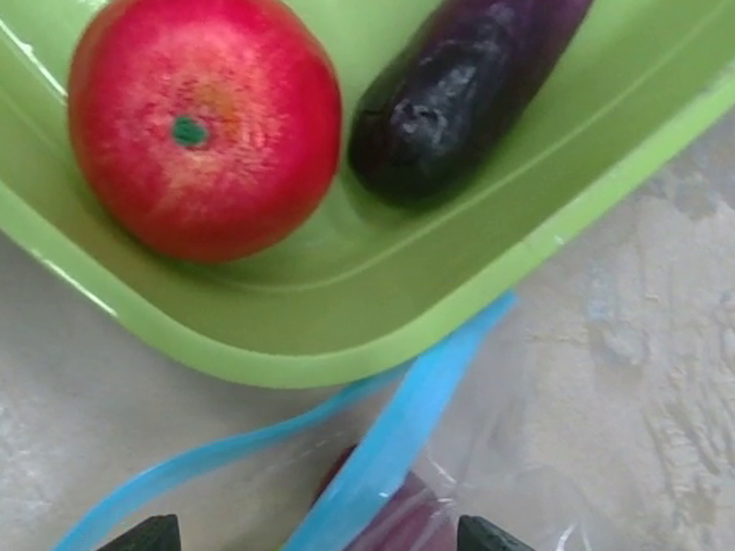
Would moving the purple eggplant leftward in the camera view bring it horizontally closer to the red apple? yes
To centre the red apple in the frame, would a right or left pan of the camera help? left
